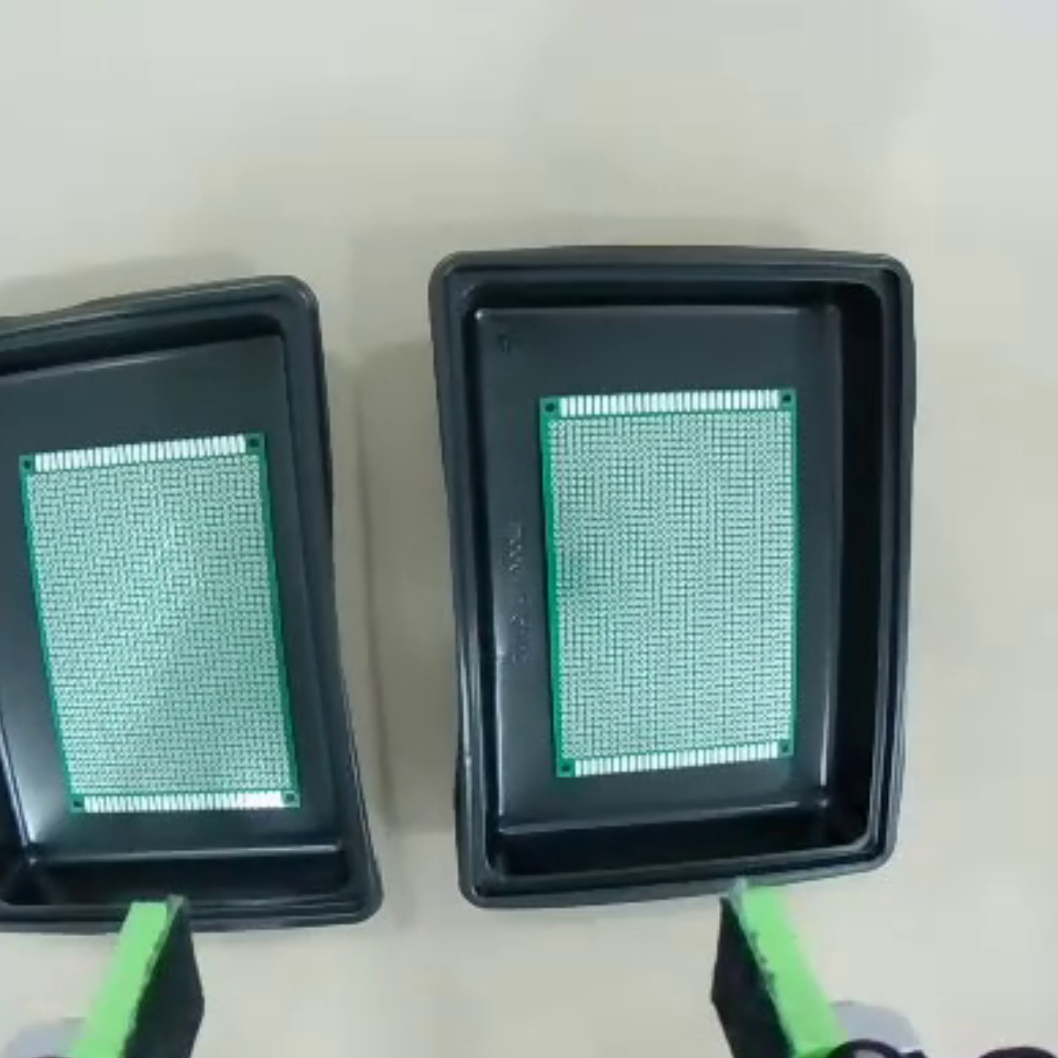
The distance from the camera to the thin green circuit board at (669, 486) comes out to 285 millimeters.
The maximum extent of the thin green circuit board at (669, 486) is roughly 117 millimeters.
